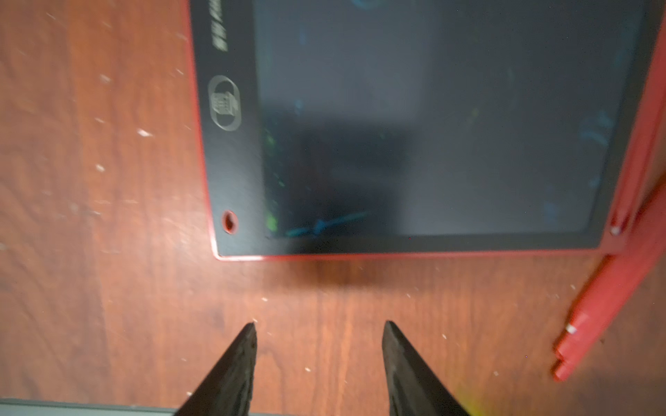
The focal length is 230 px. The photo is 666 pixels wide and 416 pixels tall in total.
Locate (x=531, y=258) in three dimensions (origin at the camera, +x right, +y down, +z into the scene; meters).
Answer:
(0.121, 0.029, 0.136)

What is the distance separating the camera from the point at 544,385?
16.0 centimetres

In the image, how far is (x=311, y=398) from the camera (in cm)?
14.8

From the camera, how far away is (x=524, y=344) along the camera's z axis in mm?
151

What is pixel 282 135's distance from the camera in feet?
0.355

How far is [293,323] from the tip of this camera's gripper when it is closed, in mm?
47

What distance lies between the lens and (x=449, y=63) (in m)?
0.104

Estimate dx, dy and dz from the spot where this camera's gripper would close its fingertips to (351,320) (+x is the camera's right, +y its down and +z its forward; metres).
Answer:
(0.015, 0.013, 0.043)

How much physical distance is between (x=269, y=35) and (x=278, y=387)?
0.179 metres

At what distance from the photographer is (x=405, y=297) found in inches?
5.40

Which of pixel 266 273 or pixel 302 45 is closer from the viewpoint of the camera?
pixel 302 45

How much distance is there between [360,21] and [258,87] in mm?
51

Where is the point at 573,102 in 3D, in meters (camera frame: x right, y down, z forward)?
(0.119, -0.046, 0.111)

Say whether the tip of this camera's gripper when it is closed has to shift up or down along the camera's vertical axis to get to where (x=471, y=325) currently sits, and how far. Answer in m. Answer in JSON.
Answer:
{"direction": "down", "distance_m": 0.019}

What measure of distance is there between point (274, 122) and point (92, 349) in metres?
0.157

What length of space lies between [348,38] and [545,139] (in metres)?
0.106

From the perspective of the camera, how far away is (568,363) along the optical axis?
0.497ft

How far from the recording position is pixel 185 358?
0.446 ft

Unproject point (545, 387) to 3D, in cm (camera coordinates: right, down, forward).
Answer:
(15.2, 11.6, 16.0)

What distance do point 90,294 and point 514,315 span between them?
0.245m

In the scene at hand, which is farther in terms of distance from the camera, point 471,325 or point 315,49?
point 471,325

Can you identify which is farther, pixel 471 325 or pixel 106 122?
pixel 471 325

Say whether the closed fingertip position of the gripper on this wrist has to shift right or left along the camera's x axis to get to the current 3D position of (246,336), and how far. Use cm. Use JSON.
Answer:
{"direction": "left", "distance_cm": 2.9}

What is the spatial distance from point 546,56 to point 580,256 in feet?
0.359

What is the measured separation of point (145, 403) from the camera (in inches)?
5.53

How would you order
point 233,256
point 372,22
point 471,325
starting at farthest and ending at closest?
point 471,325, point 233,256, point 372,22

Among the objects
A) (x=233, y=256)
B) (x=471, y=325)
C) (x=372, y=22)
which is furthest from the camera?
(x=471, y=325)
